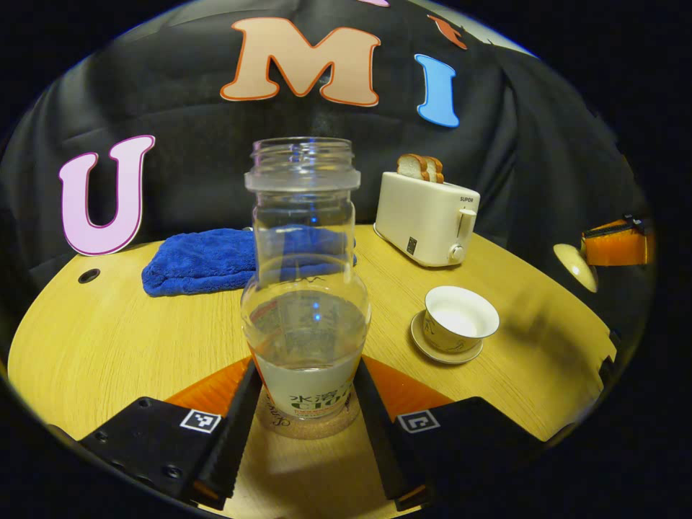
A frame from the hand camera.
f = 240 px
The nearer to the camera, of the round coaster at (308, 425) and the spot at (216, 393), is the spot at (216, 393).
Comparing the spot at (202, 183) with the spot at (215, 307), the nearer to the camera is the spot at (215, 307).
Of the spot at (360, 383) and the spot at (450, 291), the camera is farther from the spot at (450, 291).
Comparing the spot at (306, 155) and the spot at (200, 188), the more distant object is the spot at (200, 188).
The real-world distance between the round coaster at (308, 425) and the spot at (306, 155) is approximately 0.178m.
